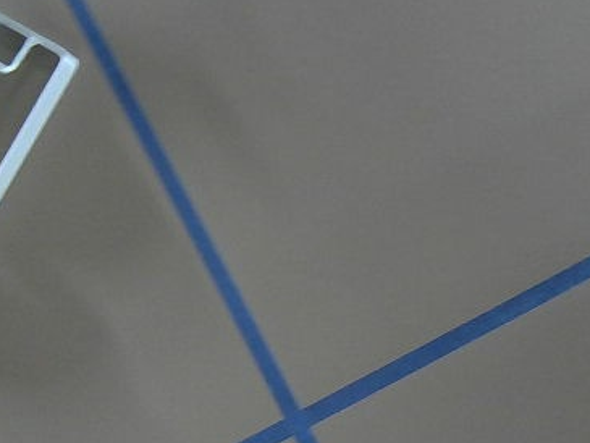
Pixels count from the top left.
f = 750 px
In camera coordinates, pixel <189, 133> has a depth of 0.422 m.
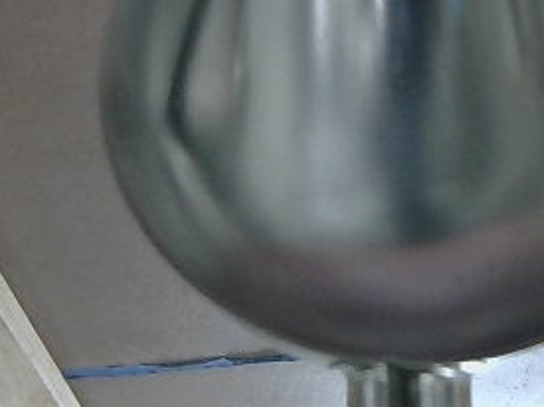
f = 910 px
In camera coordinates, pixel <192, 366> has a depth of 0.491 m.
